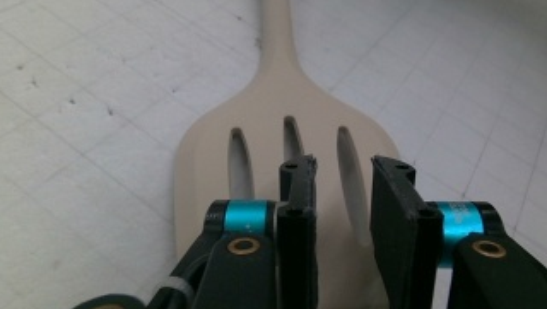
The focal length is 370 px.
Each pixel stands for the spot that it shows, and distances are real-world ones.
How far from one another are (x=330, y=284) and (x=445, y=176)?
80mm

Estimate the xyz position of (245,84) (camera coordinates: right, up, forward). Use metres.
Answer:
(-0.012, 0.030, 0.162)

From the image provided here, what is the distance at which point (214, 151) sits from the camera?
12.5 centimetres

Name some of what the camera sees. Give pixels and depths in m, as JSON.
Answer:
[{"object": "spatula", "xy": [288, 137], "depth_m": 0.145}]

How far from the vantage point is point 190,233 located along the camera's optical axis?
0.116m

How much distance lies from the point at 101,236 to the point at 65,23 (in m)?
0.101

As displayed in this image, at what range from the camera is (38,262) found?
0.365ft

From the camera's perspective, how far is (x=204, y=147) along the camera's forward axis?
0.425 ft

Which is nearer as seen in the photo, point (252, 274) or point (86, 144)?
point (252, 274)

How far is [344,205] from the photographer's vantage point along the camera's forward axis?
120 mm

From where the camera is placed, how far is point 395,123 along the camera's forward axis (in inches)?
6.38

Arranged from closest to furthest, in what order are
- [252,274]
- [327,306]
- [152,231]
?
[252,274]
[327,306]
[152,231]

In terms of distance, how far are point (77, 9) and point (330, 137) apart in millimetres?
126

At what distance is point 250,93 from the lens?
0.156 m

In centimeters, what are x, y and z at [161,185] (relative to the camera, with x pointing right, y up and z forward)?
(-3.8, -1.1, 13.0)

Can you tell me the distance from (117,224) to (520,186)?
0.525ft

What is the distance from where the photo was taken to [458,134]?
164 millimetres

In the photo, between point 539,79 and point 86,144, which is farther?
point 539,79
